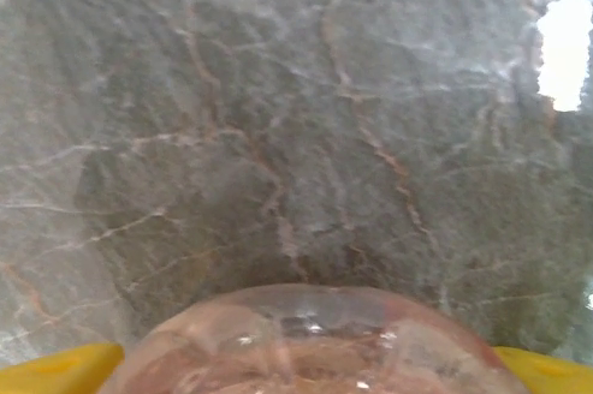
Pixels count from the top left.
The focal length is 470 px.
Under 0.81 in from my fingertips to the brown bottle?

No.

